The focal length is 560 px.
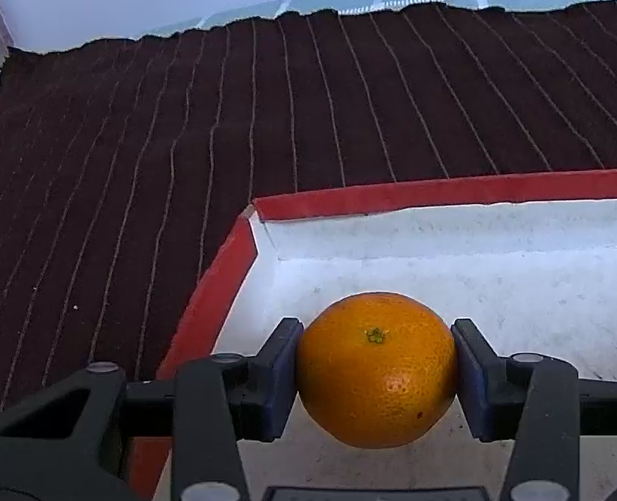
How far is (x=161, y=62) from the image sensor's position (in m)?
0.443

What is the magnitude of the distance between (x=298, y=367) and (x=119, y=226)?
0.641 ft

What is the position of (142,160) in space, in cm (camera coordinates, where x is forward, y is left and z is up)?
(33.5, 10.3, 5.4)

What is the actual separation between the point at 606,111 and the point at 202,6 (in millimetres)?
695

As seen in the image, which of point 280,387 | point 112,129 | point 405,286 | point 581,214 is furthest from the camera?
point 112,129

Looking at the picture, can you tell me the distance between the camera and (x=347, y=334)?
0.128 m

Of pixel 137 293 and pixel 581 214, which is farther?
pixel 137 293

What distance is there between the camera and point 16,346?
24.7 centimetres

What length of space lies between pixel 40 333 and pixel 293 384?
0.177m

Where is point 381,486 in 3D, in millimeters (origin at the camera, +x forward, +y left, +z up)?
(161, -21, -73)

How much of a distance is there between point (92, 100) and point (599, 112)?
0.376 metres

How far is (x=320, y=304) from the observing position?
0.217m

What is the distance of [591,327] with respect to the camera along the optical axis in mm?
175

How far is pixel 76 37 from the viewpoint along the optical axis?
89.3 centimetres

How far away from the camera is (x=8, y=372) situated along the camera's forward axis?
236 mm

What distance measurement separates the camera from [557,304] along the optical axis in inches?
7.34

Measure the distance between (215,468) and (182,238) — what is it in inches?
8.32

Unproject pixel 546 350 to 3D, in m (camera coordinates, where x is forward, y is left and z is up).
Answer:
(0.176, -0.079, -0.035)

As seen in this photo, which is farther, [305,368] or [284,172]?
[284,172]

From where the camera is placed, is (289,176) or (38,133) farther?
(38,133)

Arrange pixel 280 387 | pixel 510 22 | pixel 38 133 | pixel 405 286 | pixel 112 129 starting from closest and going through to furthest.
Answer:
pixel 280 387, pixel 405 286, pixel 510 22, pixel 112 129, pixel 38 133

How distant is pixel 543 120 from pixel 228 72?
0.230 meters

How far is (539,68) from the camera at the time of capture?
0.986ft
